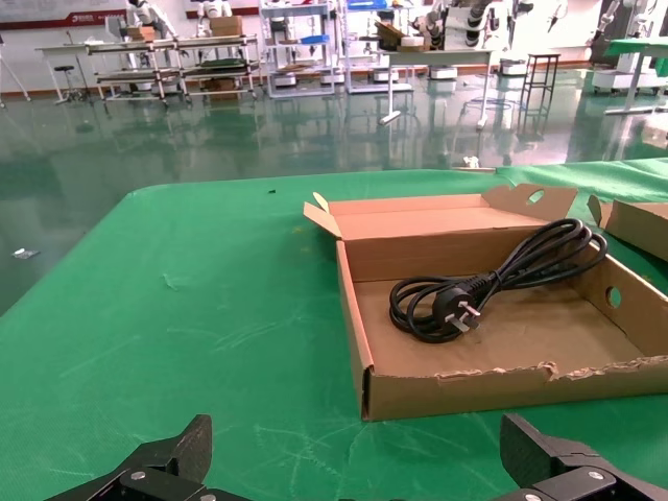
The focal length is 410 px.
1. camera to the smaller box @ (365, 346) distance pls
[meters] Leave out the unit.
0.28
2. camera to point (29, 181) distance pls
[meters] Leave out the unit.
2.92
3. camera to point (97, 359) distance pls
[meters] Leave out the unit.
0.36
